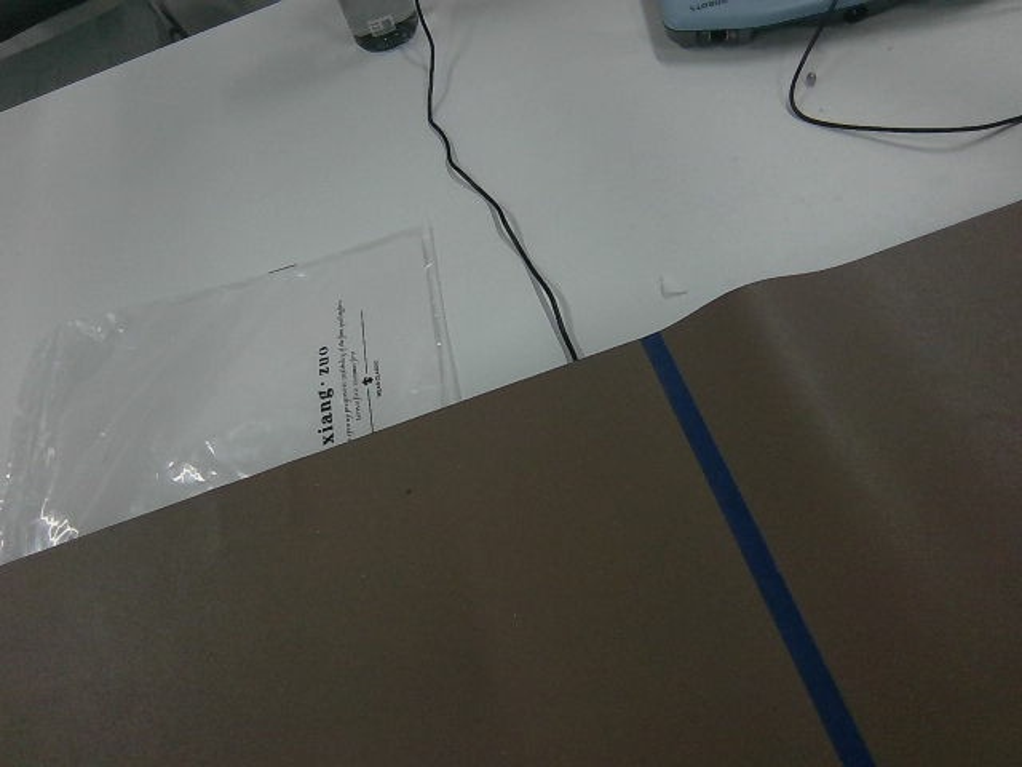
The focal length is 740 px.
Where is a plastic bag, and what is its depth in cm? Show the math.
Position in the image: (157, 403)
Endpoints: (10, 451), (439, 299)
Size in pixels = √((439 - 10)² + (451 - 299)²) = 455 px
Real size ≈ 34.9 cm
Distance = focal length × real size / size in pixels = 740 × 34.9 / 455 = 56.8 cm
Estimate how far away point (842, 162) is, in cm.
53.5
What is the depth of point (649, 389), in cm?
34.9
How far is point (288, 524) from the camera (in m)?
0.355
